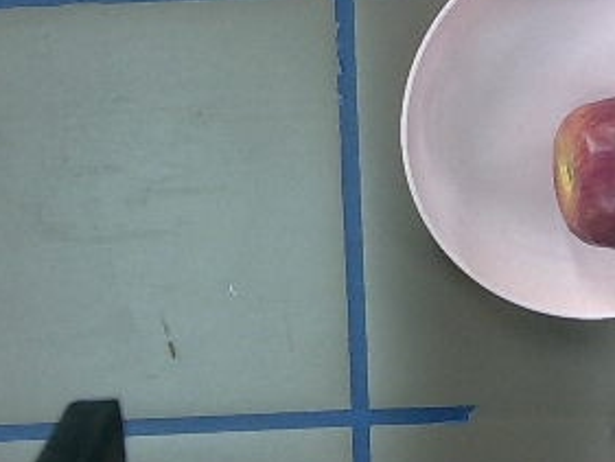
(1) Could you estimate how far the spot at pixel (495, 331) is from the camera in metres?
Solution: 0.554
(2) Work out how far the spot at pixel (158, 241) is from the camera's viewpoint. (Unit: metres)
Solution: 0.550
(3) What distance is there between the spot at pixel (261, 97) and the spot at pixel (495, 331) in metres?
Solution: 0.178
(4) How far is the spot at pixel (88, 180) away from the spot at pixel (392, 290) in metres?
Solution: 0.171
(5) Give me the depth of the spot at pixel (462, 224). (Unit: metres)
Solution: 0.526
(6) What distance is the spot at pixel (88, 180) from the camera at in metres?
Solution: 0.544
